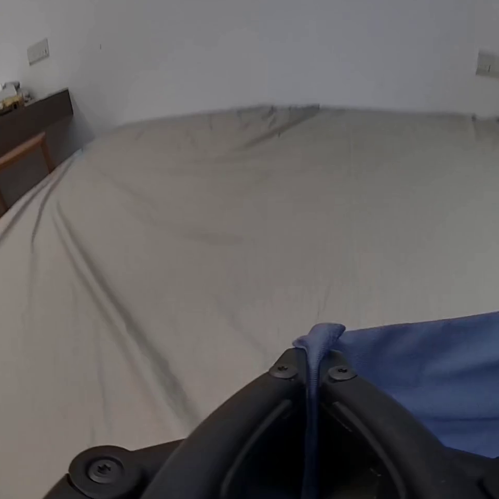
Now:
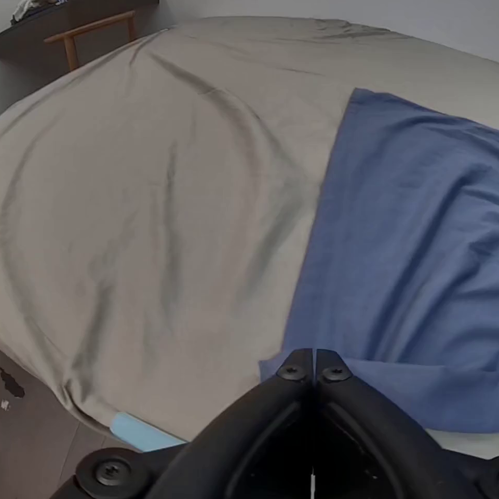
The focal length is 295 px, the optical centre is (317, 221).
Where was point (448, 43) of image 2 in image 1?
[384, 105]
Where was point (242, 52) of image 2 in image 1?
[150, 203]
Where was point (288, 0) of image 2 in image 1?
[204, 93]
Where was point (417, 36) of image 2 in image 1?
[350, 105]
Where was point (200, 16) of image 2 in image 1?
[116, 123]
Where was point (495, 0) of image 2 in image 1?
[427, 45]
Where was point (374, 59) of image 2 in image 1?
[307, 176]
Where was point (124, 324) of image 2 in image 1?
out of view
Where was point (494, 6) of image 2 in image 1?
[426, 52]
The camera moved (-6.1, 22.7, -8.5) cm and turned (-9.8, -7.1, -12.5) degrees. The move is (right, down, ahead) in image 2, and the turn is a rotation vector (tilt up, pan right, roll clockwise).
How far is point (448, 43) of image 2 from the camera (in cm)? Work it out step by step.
In image 1: (384, 105)
Lens distortion: too large to triangulate
Depth ≈ 112.3 cm
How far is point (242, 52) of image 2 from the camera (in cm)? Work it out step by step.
In image 1: (150, 203)
Lens distortion: too large to triangulate
Depth ≈ 65.5 cm
